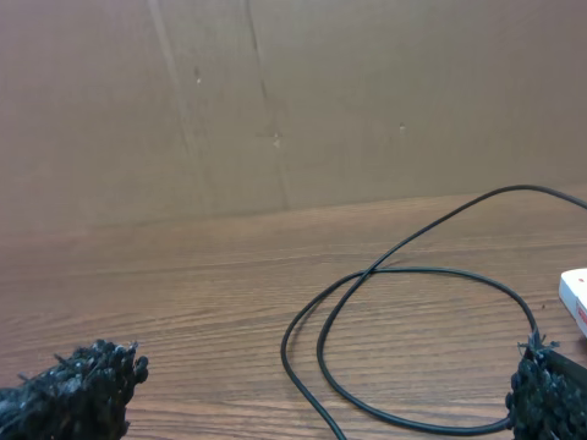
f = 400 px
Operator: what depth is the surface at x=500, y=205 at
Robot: 20.8 inches
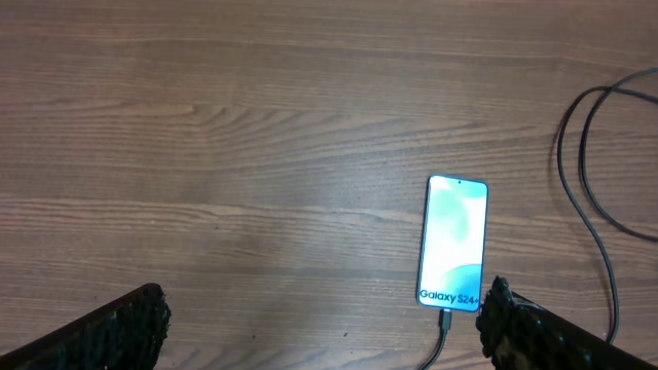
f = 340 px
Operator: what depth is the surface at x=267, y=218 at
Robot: 15.7 inches
